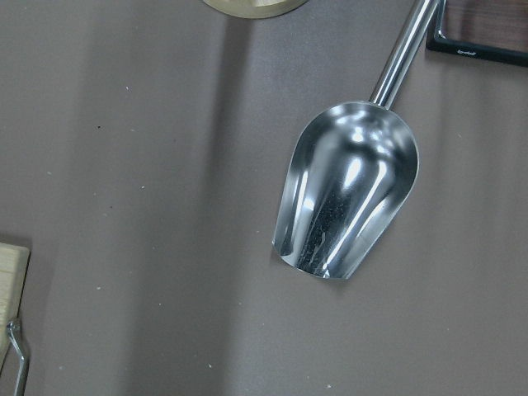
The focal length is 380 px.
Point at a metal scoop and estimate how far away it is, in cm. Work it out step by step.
Pixel: (352, 172)
Edge pixels: (317, 115), (418, 153)
Size in pixels = sqrt((418 - 317)^2 + (153 - 115)^2) = 108 px
True size: about 8.4 cm
Distance = focal length * true size / size in pixels = 380 * 8.4 / 108 = 29.6 cm
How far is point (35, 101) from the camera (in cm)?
34.8
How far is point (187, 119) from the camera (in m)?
0.346
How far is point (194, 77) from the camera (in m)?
0.349
